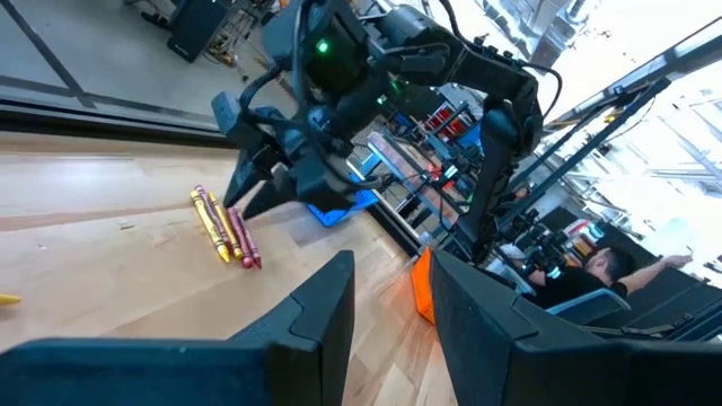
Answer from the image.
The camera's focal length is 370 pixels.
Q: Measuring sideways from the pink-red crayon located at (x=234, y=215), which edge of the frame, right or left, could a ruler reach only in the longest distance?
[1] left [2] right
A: 2
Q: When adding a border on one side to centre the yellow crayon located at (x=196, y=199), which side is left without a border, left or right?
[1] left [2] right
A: 2
